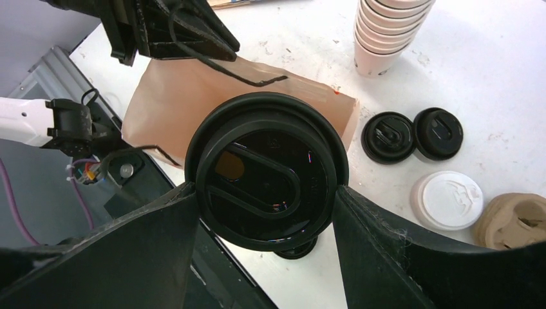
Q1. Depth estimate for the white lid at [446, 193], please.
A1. 41.0 centimeters.

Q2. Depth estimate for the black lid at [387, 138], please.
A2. 46.0 centimeters.

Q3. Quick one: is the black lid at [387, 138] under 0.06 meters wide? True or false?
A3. False.

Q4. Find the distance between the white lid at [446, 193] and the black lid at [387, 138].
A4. 11.9 centimeters.

